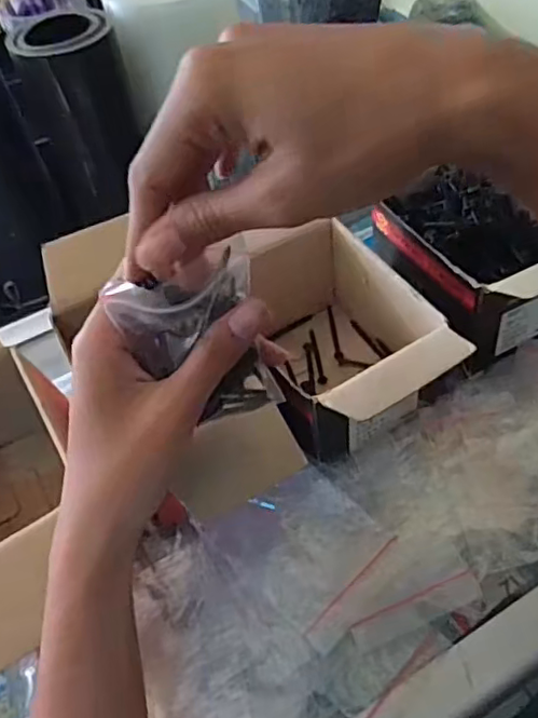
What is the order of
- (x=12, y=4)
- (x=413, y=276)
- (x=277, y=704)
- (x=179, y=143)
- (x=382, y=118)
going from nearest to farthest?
(x=382, y=118) < (x=179, y=143) < (x=277, y=704) < (x=413, y=276) < (x=12, y=4)

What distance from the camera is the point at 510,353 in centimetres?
40.4

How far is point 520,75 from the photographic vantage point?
0.158 meters

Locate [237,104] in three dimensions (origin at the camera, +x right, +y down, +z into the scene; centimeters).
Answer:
(-0.8, -7.2, 18.1)

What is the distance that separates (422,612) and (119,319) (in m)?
0.212

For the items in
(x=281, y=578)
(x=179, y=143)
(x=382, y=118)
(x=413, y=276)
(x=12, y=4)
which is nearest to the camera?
(x=382, y=118)

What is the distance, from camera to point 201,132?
0.192 meters

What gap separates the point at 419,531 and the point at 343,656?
75 millimetres

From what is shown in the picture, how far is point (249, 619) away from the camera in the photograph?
1.061 feet

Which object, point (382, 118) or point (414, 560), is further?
point (414, 560)

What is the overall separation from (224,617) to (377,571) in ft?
0.270

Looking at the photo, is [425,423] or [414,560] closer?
[414,560]

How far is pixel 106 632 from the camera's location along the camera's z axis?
241mm

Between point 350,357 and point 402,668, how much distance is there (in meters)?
0.200

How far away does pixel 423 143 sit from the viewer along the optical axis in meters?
0.167

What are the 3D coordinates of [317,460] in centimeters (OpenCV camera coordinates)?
(2.9, 5.9, 36.4)

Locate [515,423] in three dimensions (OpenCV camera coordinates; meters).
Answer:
(0.146, 0.038, 0.362)

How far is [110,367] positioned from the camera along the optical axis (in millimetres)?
252

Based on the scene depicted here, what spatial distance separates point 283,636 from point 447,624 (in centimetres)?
8.4

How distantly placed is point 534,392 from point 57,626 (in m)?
0.289

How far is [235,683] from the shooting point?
0.307 m

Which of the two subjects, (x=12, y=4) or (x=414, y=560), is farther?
(x=12, y=4)

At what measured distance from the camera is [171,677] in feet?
1.035
